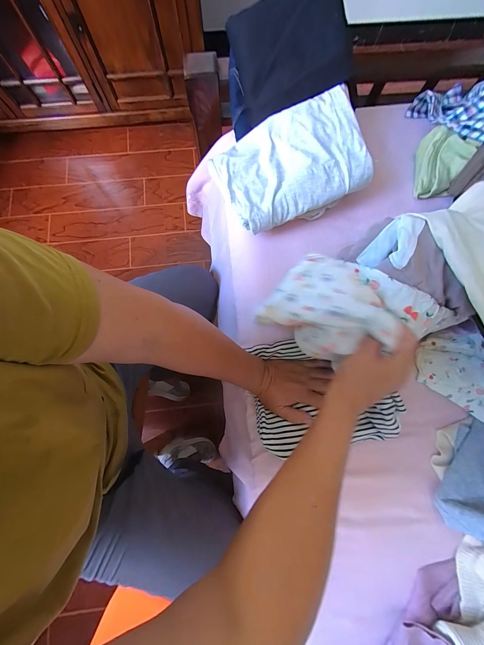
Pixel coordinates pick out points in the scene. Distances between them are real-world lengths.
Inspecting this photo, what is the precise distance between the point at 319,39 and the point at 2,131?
1540 millimetres

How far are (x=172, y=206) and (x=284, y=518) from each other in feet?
4.03

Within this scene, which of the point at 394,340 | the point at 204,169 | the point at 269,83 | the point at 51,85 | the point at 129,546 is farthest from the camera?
the point at 51,85

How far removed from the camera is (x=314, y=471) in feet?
0.79

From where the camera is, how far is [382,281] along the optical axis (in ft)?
1.06

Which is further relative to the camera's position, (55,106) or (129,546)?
(55,106)

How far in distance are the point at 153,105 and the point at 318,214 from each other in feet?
3.80

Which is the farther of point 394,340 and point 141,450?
point 141,450

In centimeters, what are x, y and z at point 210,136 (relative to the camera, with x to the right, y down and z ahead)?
(-8.1, -47.7, 63.6)

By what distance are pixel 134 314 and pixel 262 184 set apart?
322 mm

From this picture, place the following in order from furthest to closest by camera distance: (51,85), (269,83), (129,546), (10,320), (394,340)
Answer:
(51,85)
(269,83)
(129,546)
(394,340)
(10,320)

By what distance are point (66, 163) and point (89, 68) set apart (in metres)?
0.42

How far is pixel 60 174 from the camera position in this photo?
1288 millimetres

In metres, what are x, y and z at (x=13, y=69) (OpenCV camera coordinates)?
(-0.944, -1.047, 1.025)

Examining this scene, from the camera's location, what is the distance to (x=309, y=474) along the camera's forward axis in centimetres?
24.0

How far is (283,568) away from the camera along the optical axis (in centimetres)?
19.5

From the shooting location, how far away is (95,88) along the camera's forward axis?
1.10 m

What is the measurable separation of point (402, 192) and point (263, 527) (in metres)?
0.58

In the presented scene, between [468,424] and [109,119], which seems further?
[109,119]

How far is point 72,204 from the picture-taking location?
117.6cm

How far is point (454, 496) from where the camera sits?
0.36 metres

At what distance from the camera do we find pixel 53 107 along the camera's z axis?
3.744ft

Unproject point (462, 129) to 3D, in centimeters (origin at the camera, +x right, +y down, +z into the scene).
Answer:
(39.0, -34.0, 43.8)
